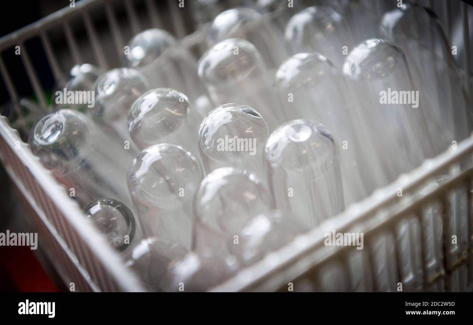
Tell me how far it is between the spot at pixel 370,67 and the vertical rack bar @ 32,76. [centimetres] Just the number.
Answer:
15.4
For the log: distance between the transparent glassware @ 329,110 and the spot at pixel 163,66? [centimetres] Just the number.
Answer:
8.8
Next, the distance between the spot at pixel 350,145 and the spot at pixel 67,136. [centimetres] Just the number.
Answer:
11.7
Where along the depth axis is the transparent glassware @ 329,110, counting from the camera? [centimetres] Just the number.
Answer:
31.7
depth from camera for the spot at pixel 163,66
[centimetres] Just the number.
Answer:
36.1
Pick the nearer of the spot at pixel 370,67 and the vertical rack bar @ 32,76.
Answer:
spot at pixel 370,67
